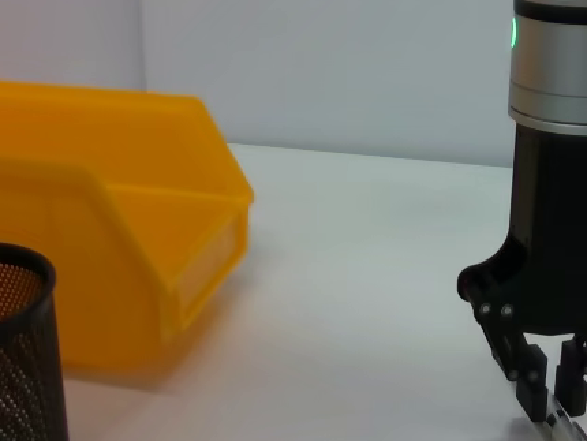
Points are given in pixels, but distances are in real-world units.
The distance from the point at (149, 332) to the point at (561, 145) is 22.2 centimeters.
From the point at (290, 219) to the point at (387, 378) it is 23.1 centimeters.
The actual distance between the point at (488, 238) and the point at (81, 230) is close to 31.6 centimeters.
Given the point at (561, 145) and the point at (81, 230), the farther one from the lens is the point at (81, 230).
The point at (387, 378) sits 43.2 centimeters from the camera.
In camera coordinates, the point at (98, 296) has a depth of 41.6 centimeters.
